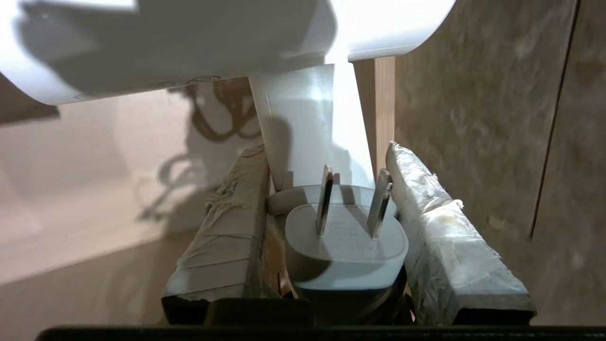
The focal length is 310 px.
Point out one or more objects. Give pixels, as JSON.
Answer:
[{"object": "hair dryer", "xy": [312, 142]}]

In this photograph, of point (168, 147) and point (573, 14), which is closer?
point (573, 14)

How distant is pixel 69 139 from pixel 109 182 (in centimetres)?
5.3

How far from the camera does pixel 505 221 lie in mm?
298

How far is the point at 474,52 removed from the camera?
0.937ft

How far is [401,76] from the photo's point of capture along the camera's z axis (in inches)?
15.39

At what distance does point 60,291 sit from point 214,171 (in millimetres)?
182

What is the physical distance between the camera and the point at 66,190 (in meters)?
0.299

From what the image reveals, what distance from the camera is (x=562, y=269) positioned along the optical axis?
25.7 centimetres

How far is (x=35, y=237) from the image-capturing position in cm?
30.2

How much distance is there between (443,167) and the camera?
14.18 inches

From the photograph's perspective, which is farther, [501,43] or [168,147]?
[168,147]

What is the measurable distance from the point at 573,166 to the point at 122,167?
397 millimetres

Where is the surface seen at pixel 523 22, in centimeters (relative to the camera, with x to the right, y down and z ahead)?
(17.3, -11.7, 24.0)

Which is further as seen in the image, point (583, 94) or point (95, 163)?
point (95, 163)

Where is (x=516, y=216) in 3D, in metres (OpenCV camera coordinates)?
(0.200, 0.043, 0.286)

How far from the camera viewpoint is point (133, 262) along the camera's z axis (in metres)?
0.314

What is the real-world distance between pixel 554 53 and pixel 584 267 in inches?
6.65
